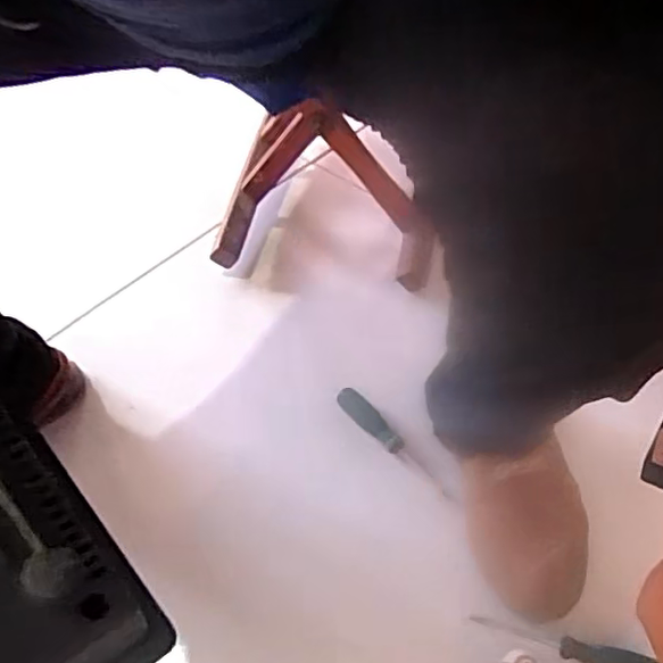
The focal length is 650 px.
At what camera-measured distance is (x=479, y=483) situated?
20.07 inches

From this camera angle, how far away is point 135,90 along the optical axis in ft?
2.748

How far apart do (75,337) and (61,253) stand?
0.088m

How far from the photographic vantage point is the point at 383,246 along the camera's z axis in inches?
38.47

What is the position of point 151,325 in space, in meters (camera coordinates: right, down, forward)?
(-0.197, 0.003, 0.766)

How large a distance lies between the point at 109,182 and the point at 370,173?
0.295 metres

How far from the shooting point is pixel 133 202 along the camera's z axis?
81.4 cm

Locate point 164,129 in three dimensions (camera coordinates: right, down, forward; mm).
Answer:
(-192, -228, 855)

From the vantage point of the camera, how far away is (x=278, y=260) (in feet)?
2.713

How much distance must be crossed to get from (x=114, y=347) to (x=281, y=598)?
32.7 centimetres

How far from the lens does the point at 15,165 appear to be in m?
0.717

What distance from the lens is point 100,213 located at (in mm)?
782

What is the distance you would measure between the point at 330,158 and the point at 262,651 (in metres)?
0.659

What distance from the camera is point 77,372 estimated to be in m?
0.698

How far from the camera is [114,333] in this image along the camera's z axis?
0.741 meters

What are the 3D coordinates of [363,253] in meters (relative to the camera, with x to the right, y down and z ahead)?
(0.053, -0.102, 0.974)
